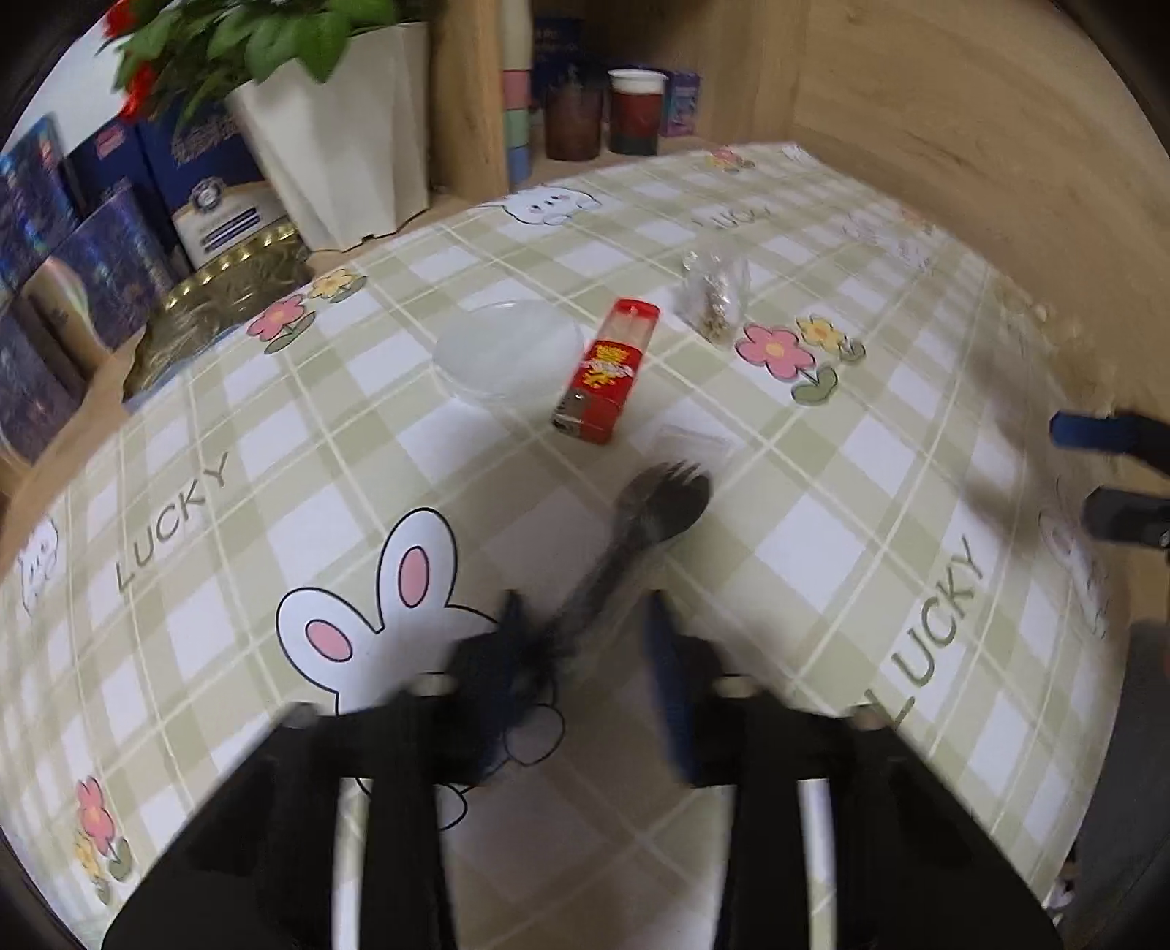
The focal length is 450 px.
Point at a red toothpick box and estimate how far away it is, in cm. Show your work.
Position in the image: (604, 373)
Endpoints: (581, 358), (635, 379)
Span in pixels = √((635 - 581)² + (379 - 358)²) = 58 px
Physical span ≈ 2.4 cm
Distance from the camera = focal length · physical span / span in pixels = 450 · 2.4 / 58 = 18.6 cm
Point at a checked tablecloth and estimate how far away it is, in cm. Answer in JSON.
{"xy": [805, 556], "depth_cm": 14.1}
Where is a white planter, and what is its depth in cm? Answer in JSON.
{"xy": [344, 147], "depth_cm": 22.9}
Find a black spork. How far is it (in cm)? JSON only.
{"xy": [662, 498], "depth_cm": 15.3}
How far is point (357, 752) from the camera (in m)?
0.06
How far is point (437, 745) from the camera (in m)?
0.06
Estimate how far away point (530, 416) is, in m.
0.17
